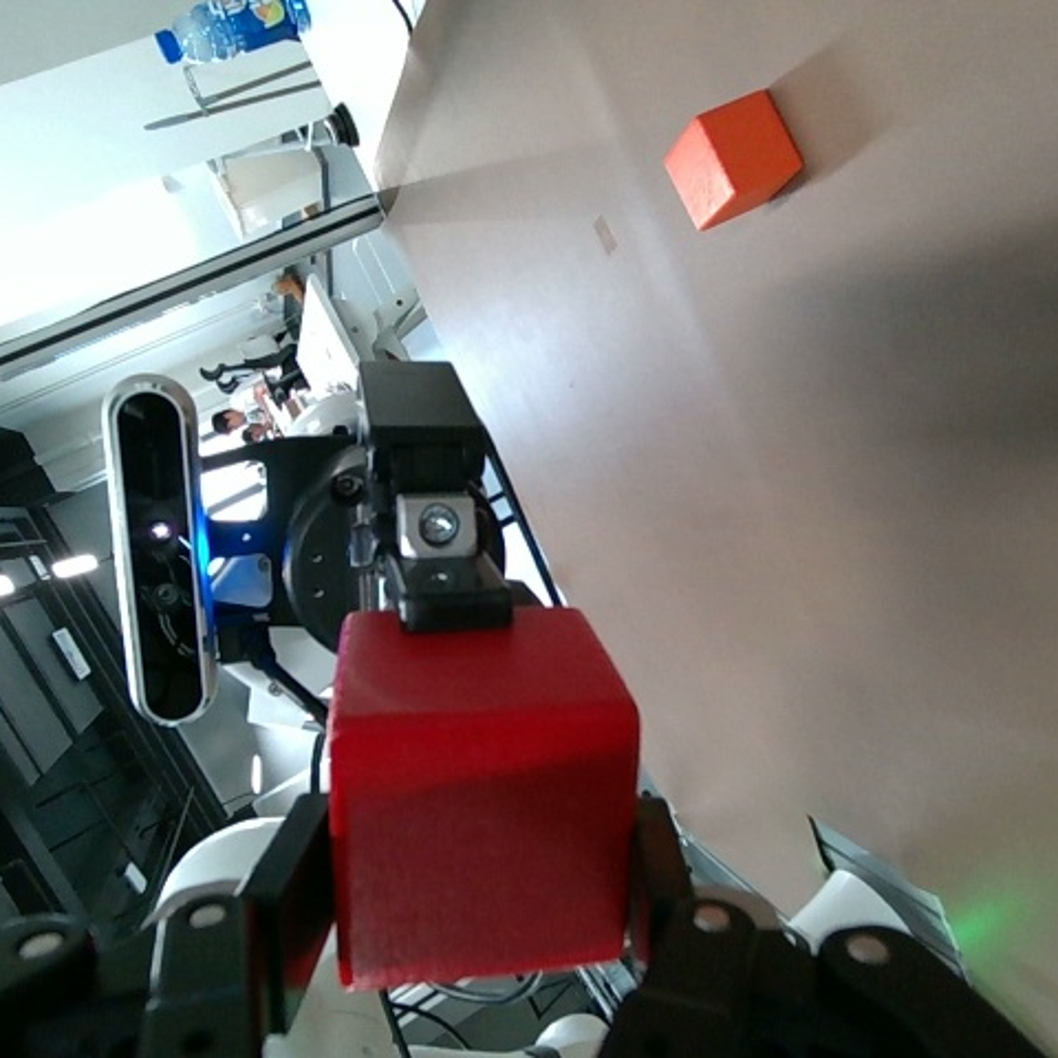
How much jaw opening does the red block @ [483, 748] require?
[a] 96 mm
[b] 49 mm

[b] 49 mm

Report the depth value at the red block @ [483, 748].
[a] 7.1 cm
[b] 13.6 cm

[b] 13.6 cm

